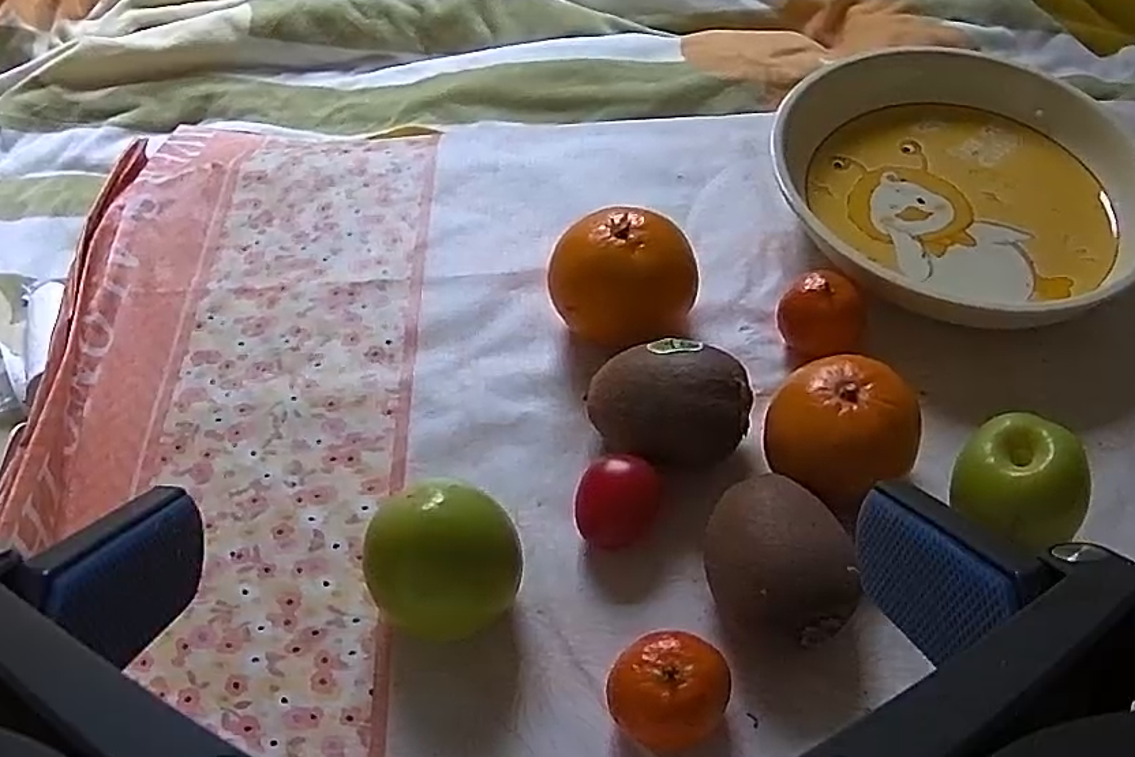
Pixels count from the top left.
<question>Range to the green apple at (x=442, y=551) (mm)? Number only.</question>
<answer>322</answer>
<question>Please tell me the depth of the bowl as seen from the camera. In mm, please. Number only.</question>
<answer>521</answer>
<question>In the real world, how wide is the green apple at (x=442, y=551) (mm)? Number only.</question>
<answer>53</answer>
